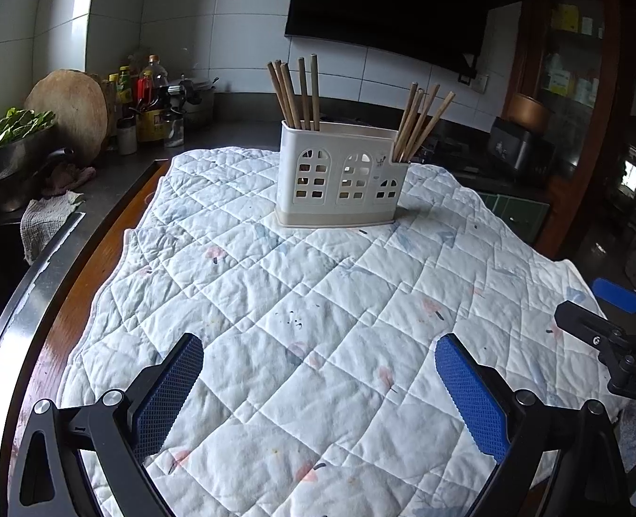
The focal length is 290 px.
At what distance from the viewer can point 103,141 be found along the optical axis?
53.5 centimetres

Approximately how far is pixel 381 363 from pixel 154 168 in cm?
69.6

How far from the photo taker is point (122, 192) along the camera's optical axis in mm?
490

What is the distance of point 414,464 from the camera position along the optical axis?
0.17 m

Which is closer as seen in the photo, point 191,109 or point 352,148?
point 352,148

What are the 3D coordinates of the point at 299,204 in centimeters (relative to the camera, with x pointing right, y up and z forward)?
(-2.5, 7.5, 39.7)

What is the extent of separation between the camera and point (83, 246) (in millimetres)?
350

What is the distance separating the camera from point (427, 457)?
0.579 feet

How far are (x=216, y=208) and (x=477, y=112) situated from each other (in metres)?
1.45

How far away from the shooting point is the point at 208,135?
858 mm

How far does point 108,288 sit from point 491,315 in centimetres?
45.9

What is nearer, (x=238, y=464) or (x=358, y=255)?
(x=238, y=464)

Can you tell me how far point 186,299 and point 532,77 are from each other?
1728 mm

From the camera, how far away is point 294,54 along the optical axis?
0.97 metres

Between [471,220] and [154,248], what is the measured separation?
56.3cm

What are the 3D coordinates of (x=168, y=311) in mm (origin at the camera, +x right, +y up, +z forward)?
(-151, -54, 264)

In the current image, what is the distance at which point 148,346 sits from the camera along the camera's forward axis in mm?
227

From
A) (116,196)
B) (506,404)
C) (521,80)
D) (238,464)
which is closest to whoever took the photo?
(506,404)

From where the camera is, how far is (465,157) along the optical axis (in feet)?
3.38

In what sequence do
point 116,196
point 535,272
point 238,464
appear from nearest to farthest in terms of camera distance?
point 238,464
point 535,272
point 116,196

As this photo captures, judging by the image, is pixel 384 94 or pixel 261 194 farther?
pixel 384 94

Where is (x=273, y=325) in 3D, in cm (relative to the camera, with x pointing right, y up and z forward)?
(-4.2, -6.4, 27.1)

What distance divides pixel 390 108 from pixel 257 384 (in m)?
1.27
